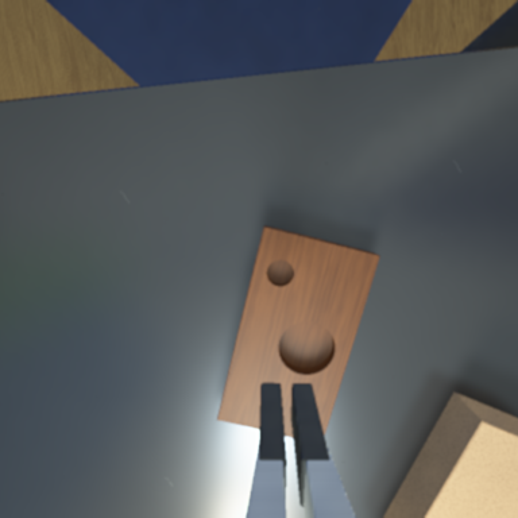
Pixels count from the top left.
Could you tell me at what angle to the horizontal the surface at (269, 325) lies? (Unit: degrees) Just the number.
0
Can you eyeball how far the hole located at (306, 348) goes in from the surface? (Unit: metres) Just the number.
0.01
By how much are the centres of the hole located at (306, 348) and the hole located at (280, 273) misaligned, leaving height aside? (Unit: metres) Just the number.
0.06
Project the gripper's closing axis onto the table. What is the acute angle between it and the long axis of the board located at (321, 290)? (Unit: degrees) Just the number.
77
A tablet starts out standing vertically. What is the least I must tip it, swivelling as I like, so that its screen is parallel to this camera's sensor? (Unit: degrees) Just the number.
80
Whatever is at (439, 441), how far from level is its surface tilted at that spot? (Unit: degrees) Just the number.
90
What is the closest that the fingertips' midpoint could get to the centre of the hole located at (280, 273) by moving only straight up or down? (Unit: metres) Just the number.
0.05
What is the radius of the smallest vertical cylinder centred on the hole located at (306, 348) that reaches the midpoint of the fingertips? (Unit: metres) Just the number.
0.02
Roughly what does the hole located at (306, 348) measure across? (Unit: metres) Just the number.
0.04
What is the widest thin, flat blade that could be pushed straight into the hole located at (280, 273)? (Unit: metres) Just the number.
0.02
